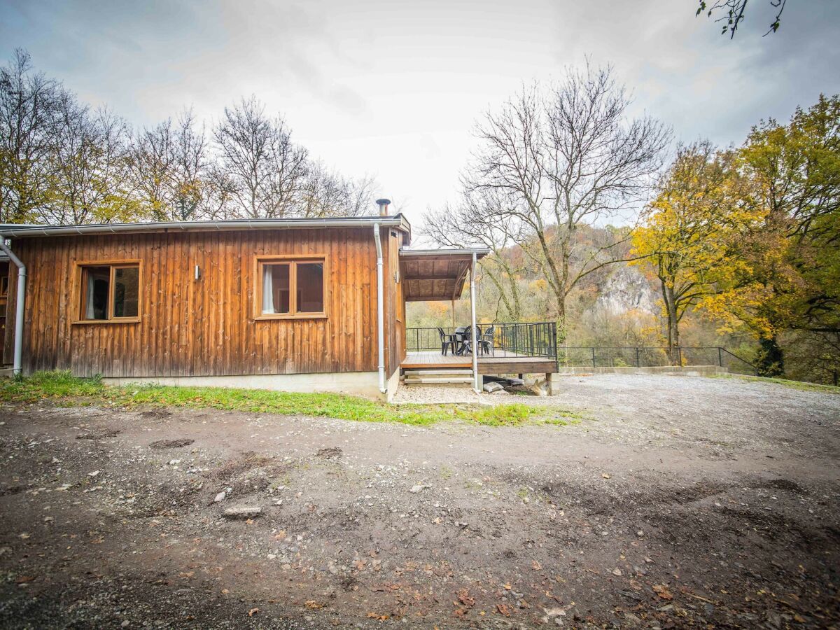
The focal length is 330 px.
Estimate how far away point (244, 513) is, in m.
2.62
